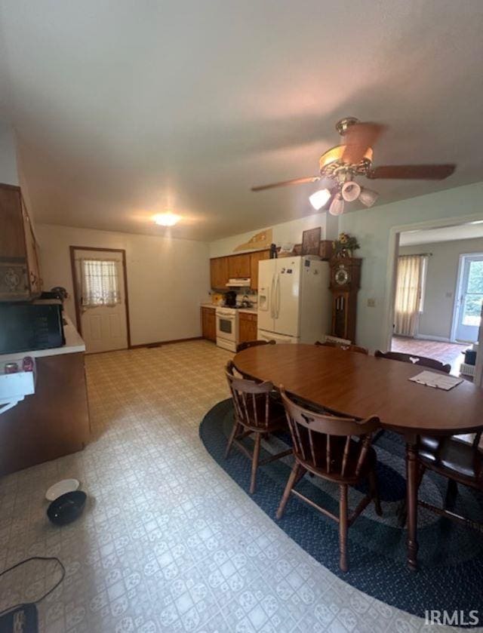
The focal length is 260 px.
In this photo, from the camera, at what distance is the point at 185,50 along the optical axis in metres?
1.21

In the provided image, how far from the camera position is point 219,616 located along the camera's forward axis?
1.14 meters

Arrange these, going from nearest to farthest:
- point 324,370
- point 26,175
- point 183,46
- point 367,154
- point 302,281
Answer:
point 183,46
point 367,154
point 324,370
point 26,175
point 302,281

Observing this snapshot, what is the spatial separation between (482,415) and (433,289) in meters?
6.18

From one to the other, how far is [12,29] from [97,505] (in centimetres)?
252

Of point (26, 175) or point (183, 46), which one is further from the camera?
point (26, 175)

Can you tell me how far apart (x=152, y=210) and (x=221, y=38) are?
2.80 metres

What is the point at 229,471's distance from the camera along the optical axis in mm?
2014

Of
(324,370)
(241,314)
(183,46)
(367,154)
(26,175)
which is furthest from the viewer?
(241,314)

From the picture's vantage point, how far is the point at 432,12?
102cm

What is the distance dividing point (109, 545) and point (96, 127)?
8.56 feet

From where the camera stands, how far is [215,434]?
248 centimetres

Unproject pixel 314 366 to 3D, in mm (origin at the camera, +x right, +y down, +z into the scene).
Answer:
(594, 406, 2123)

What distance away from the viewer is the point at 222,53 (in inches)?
48.1

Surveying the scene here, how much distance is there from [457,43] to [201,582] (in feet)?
9.05

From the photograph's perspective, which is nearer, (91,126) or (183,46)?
(183,46)

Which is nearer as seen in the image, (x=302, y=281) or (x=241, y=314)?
(x=302, y=281)

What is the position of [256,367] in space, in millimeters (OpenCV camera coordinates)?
(118, 413, 2096)

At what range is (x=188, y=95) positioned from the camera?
1.50m

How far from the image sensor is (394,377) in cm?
182

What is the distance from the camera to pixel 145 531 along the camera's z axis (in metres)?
1.53

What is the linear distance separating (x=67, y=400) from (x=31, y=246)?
1.56 m

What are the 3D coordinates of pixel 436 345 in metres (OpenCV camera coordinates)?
(4.44, 0.65, 5.92)
